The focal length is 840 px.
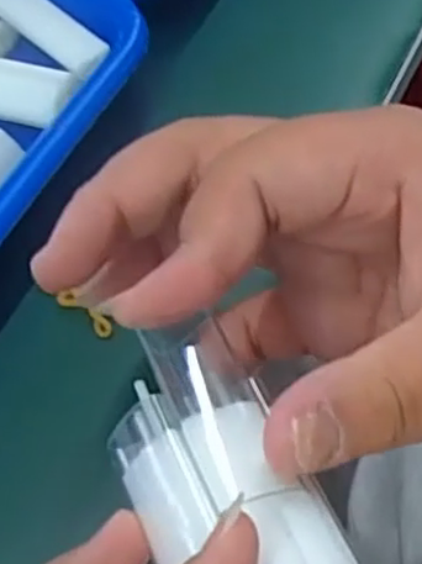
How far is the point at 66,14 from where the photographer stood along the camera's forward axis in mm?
333

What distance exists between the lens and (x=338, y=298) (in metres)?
0.241

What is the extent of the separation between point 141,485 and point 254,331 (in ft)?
0.289

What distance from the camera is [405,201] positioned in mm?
198

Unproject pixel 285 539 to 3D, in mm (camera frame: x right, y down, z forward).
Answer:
(15, 51, 163)

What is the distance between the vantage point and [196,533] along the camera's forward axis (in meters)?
0.168

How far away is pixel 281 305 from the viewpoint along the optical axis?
0.253 meters

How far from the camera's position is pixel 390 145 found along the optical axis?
19.7 centimetres

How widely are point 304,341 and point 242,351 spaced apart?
1.9 centimetres

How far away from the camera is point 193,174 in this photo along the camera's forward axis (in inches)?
8.63

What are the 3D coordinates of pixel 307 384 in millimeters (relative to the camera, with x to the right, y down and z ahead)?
(20, 21, 172)

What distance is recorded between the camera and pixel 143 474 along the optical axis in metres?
0.183

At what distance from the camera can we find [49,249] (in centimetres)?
20.9

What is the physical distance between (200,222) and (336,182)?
0.108ft

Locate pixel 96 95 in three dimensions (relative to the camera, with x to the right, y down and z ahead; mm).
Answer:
(-39, -64, 304)
